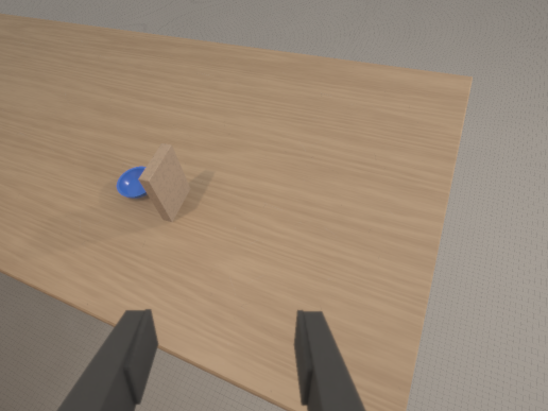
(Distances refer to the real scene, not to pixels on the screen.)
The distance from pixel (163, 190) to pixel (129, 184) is 101 millimeters.
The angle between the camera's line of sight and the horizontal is 54 deg.
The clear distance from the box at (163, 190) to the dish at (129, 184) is 31 millimeters.
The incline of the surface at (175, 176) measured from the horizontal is 90 deg.
